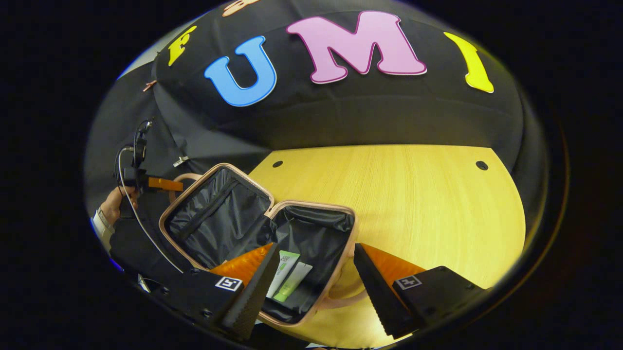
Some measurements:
[INFO] depth difference (point (x=370, y=82) farther than point (x=236, y=262)) (centimeters): 25.5
[INFO] the worktop @ (x=413, y=204) camera depth (centimeters): 34.6
[INFO] point (x=319, y=130) camera range (centimeters): 59.4
